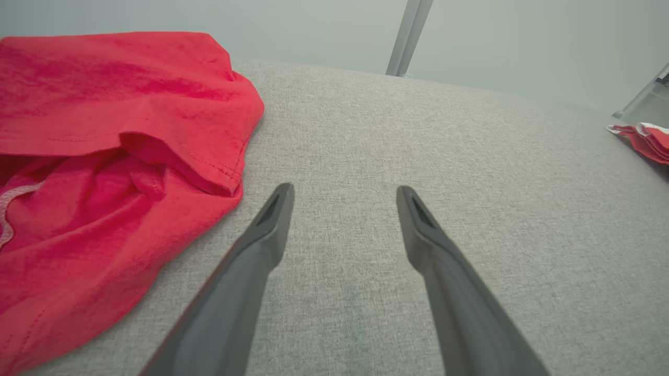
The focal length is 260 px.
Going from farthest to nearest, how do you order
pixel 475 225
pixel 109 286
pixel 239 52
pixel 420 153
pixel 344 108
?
pixel 239 52, pixel 344 108, pixel 420 153, pixel 475 225, pixel 109 286

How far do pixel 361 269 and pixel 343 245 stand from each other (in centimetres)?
1.9

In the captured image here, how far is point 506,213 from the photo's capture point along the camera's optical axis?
20.2cm

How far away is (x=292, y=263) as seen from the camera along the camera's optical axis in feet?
0.485

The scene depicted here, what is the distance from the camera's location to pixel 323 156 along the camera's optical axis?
0.210m

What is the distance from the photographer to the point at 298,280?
0.469 feet

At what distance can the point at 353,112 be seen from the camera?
266mm

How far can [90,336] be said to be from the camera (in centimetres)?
10.3

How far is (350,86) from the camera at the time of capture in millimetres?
313

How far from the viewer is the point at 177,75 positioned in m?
0.178

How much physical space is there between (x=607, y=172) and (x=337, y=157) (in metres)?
0.323

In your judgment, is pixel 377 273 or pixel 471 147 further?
pixel 471 147

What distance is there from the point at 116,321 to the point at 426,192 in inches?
8.02

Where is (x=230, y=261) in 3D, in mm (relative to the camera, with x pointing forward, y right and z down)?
(68, -28, 22)

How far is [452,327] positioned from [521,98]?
0.489m

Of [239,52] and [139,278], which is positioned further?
[239,52]

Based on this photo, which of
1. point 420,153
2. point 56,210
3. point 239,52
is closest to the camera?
point 56,210

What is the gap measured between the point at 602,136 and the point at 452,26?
0.430m

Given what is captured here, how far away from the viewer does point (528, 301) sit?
159mm

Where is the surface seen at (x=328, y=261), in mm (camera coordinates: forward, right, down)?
(153, -3, 49)

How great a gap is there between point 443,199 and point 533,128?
0.228 metres

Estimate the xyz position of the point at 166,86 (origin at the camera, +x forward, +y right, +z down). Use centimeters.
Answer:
(17.5, -11.8, -6.6)
